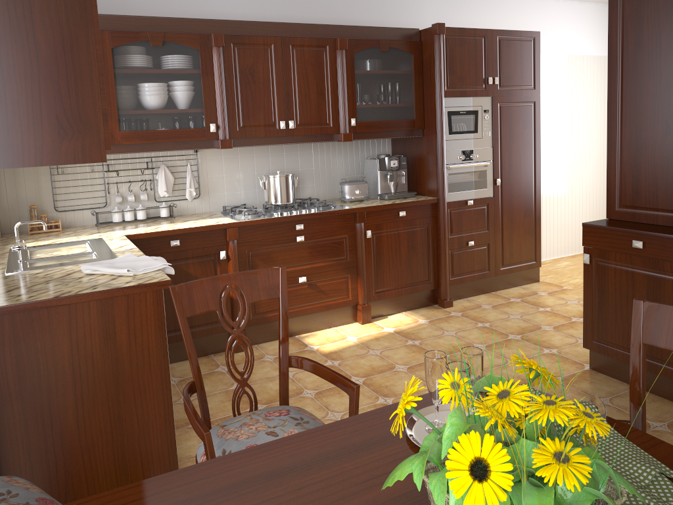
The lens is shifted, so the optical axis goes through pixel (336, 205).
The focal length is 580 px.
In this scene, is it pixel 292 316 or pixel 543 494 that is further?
pixel 292 316

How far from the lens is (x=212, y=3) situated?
12.9 feet

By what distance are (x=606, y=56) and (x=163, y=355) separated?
5331 millimetres

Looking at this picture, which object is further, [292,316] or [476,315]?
[476,315]

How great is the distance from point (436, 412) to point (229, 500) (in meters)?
0.41

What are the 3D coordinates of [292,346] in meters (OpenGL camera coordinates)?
(-0.28, -0.88, -3.64)

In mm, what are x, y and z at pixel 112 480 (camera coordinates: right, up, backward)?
(-816, -999, -2112)

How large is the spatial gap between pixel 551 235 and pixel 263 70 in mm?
3428

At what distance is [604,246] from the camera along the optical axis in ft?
9.47

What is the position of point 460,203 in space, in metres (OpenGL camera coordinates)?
(0.93, 0.02, -4.35)

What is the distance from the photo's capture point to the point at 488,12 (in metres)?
5.05

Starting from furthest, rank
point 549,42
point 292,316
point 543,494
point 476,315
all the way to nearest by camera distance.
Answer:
point 549,42, point 476,315, point 292,316, point 543,494

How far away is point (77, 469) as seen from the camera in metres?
2.05

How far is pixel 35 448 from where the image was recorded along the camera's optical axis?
198cm

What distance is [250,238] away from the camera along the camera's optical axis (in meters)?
3.60

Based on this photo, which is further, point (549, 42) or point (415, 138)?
point (549, 42)

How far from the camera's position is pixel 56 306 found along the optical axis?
77.5 inches

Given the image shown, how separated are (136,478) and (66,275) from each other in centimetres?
81

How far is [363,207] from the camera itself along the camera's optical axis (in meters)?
3.91

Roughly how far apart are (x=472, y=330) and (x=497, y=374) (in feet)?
2.26

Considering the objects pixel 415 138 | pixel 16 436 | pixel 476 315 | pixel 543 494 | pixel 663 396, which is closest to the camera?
pixel 543 494

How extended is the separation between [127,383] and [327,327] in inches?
77.5

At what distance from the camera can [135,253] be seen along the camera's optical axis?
8.77 feet
